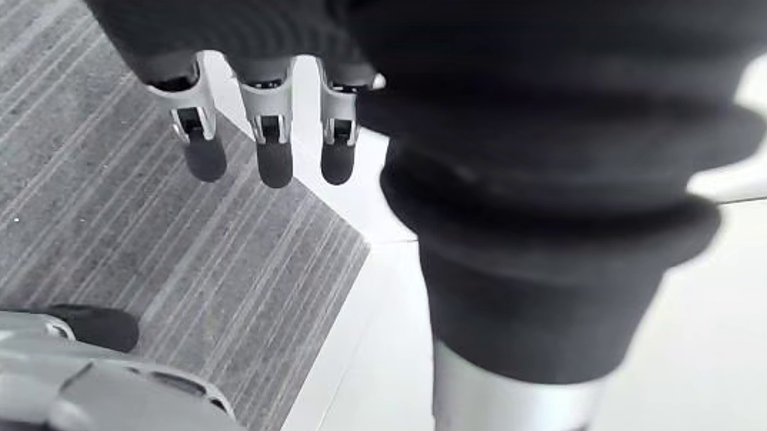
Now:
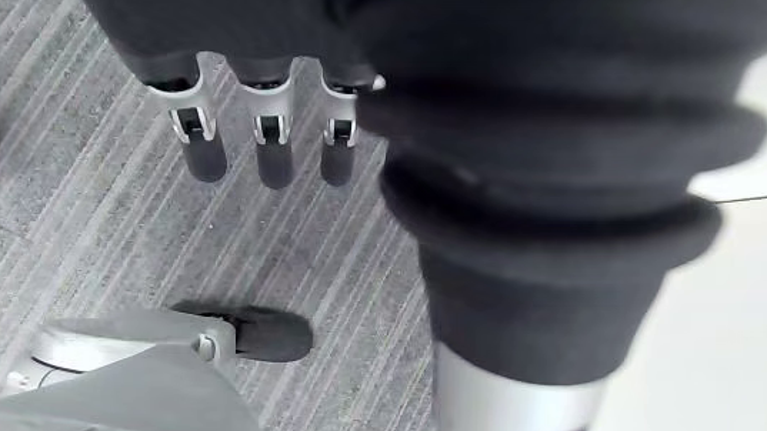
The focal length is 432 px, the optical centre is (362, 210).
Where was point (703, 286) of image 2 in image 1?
hidden
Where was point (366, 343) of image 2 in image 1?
[192, 352]
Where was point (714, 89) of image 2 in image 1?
on the gripper
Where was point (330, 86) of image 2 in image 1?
on the gripper
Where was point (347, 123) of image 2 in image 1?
on the gripper
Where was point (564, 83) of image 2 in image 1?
on the gripper
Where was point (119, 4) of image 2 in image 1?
on the gripper
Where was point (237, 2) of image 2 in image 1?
on the gripper
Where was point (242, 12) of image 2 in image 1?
on the gripper
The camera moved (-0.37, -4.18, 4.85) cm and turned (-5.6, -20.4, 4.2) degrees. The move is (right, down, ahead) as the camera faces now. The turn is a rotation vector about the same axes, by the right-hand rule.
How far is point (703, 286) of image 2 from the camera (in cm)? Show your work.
Same point in image 1: hidden, so can't triangulate
Depth by eye ≈ 46.0 cm
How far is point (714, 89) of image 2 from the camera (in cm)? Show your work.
Same point in image 1: it moves with the camera, so can't triangulate
Depth by eye ≈ 4.4 cm
